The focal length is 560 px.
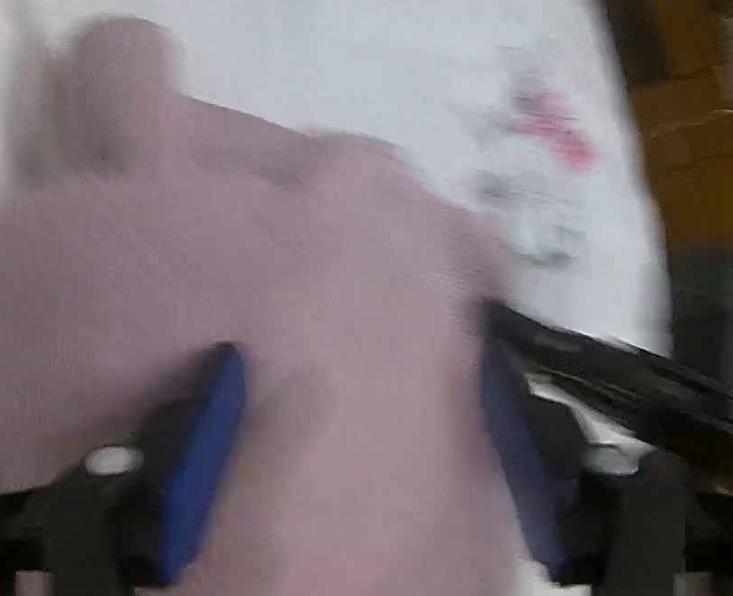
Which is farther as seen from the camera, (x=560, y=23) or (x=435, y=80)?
(x=560, y=23)

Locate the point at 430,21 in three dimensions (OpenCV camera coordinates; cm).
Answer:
(4.6, -19.4, 35.9)

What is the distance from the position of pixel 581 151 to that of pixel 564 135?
0.160 feet

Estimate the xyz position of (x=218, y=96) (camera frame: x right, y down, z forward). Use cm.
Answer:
(-5.8, -7.7, 20.2)

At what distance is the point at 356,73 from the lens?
0.279 metres

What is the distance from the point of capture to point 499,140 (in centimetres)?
40.1

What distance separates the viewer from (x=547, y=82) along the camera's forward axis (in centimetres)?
52.6

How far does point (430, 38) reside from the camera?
1.159 feet

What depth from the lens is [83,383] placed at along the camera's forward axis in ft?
0.330

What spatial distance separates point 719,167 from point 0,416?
6.295ft

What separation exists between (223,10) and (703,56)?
1.969 metres

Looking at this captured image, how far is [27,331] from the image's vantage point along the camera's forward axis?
0.325 ft

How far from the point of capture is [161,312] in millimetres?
109

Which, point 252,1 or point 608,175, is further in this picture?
point 608,175

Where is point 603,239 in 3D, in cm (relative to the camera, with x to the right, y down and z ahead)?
(25.9, -5.9, 57.3)

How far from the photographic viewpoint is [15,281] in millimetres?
100

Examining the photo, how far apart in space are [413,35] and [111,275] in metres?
0.296

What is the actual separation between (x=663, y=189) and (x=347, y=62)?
1.702 m

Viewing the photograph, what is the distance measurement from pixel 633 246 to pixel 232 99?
61.6cm

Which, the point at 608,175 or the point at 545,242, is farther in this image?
the point at 608,175

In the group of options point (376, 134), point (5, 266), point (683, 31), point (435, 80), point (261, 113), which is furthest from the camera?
point (683, 31)

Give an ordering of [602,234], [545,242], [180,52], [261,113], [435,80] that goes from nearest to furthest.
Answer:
[180,52] < [261,113] < [435,80] < [545,242] < [602,234]

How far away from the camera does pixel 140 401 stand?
105mm
